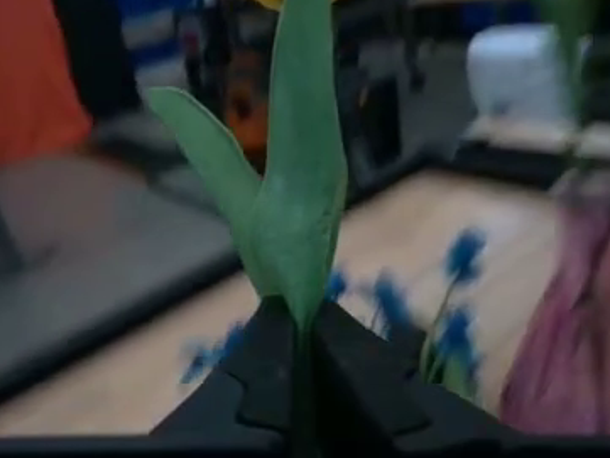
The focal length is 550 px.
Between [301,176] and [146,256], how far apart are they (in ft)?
7.871

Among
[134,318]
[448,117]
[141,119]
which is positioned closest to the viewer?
[134,318]

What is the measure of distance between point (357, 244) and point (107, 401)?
10.04 inches

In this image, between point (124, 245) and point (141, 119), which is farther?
point (141, 119)

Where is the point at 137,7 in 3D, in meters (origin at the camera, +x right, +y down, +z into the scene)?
(-1.490, -1.969, 4.755)

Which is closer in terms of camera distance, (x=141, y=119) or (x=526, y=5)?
(x=526, y=5)

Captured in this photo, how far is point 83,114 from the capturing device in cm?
427.8

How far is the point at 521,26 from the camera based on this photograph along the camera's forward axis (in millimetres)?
2995

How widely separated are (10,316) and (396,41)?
122.49 inches

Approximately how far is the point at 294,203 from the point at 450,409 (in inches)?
2.16

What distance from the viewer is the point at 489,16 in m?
3.203

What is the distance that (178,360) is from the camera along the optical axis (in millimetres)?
391

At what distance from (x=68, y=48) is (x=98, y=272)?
2646 millimetres

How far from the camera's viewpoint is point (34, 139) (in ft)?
13.237

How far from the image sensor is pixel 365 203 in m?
0.574

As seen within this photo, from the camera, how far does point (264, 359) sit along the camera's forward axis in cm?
7.7

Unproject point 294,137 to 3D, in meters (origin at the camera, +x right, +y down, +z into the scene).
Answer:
(-0.002, -0.019, 0.113)

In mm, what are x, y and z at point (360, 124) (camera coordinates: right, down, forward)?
(229, -439, 2326)

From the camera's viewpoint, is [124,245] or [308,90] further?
[124,245]

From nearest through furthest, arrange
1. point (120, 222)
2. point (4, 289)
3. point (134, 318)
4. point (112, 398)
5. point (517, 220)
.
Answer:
point (112, 398) → point (134, 318) → point (517, 220) → point (4, 289) → point (120, 222)

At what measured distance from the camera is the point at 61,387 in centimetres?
38.1

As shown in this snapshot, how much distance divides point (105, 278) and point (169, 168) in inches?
51.46

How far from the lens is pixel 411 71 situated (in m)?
3.827
